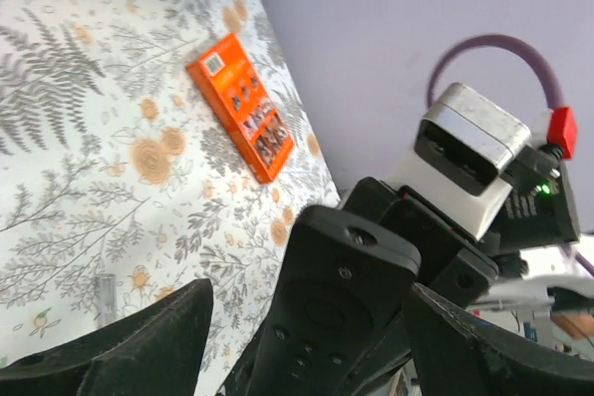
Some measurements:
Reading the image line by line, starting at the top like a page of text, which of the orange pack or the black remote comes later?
The black remote.

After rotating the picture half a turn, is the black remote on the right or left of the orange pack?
Left.

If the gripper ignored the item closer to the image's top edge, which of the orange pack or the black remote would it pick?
The black remote.

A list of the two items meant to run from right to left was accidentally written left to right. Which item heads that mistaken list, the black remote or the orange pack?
The orange pack.

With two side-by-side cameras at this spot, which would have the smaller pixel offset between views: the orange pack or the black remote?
The orange pack.

